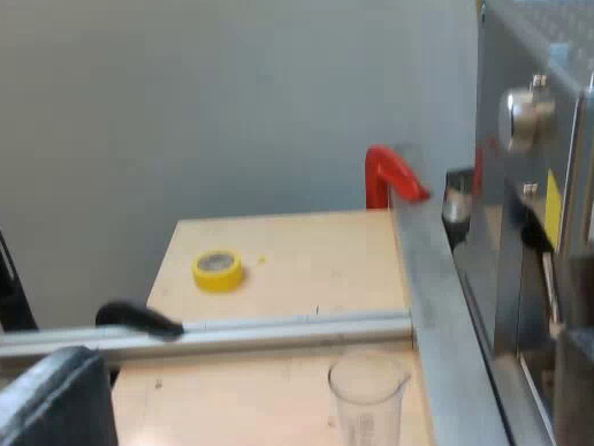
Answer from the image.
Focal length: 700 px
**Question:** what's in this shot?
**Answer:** A light wood work surface crossed by metal rails, with some small items on it and a shiny metal machine along the right side.

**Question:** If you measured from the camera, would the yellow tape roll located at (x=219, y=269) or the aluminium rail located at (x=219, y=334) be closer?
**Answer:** The aluminium rail.

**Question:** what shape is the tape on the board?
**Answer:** It's a round ring.

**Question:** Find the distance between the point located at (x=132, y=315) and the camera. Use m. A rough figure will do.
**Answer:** 0.68 m.

